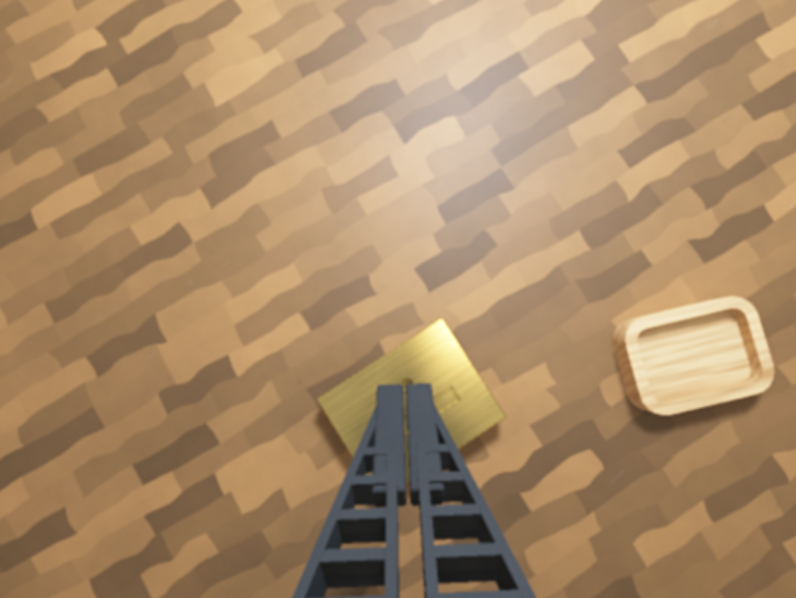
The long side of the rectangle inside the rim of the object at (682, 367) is 6.5 cm.
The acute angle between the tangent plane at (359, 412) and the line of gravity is 90 deg.
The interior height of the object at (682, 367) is 0.8 cm.
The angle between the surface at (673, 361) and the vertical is 90 deg.
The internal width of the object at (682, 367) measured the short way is 4.4 cm.
